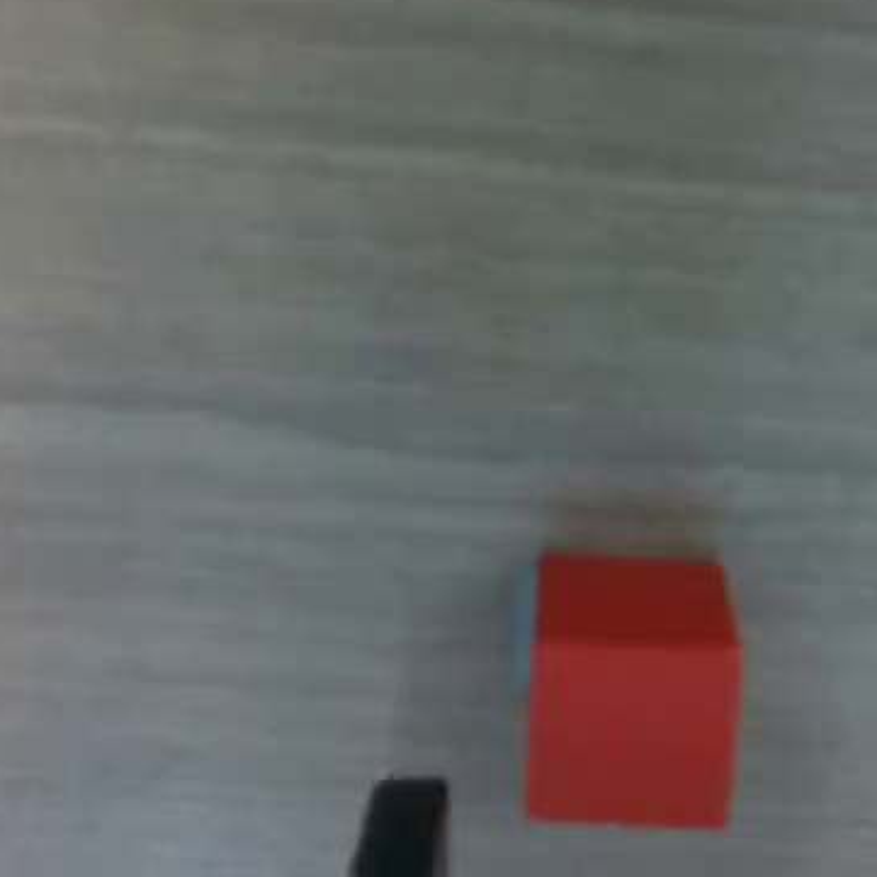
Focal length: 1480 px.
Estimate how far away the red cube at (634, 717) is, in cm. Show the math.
Real span ≈ 3.4 cm
Opposite edges: (629, 824), (643, 560)
Apparent span = sqrt((643 - 629)^2 + (824 - 560)^2) = 264 px
Depth = focal length * real span / apparent span = 1480 * 3.4 / 264 = 19.1 cm
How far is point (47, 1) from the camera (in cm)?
18.6
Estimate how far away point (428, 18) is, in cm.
18.6
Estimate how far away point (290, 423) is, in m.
0.201
